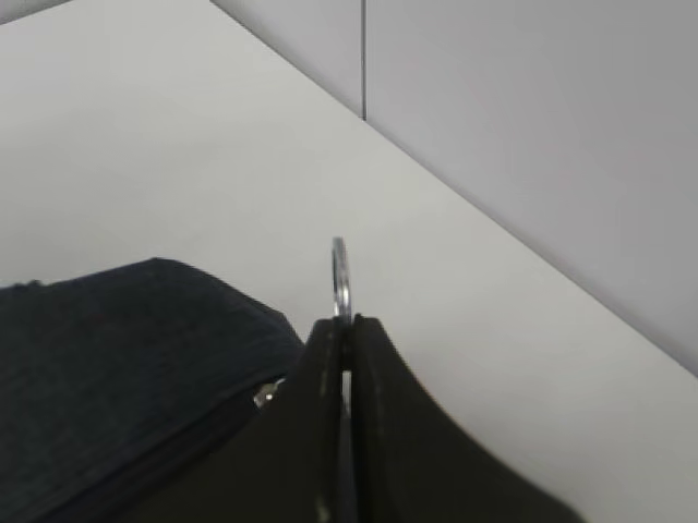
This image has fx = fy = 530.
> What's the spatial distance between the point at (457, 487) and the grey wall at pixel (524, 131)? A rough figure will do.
33 centimeters
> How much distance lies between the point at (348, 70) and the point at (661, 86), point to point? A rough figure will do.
29 centimeters
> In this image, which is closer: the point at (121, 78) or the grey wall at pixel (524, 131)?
The grey wall at pixel (524, 131)
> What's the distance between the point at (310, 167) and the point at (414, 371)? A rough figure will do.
20 centimeters
